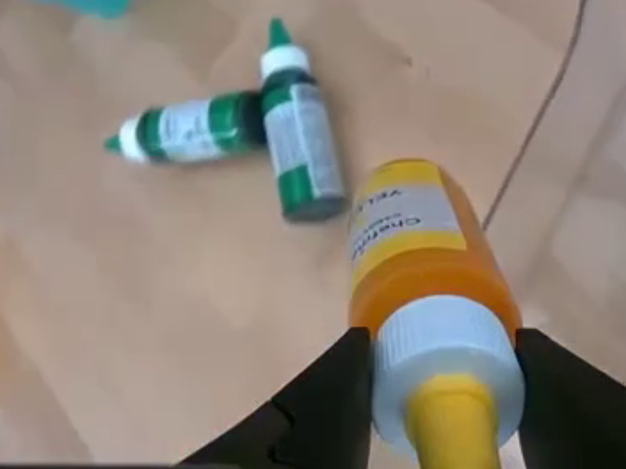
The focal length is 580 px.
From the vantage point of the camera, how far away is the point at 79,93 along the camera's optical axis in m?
0.449

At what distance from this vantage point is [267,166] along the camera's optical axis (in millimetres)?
359

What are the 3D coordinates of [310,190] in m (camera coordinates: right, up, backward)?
(0.000, 0.022, -0.302)

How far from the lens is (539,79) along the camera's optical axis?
283mm

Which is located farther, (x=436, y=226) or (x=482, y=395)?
(x=436, y=226)

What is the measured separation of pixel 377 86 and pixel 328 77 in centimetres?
3.4

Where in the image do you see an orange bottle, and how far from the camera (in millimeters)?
(417, 258), 110 millimeters

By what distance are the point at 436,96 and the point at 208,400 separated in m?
0.225

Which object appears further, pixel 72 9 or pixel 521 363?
pixel 72 9

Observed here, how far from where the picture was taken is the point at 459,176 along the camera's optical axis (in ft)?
0.976

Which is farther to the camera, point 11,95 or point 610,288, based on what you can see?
point 11,95

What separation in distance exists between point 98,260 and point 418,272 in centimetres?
35.5

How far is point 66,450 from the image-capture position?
41.3 cm

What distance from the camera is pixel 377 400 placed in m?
0.093

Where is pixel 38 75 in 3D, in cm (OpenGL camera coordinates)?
(-20.8, 12.2, -47.4)

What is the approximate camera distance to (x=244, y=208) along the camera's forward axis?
0.364 meters

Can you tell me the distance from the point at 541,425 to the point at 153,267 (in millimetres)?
341

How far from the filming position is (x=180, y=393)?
0.371m
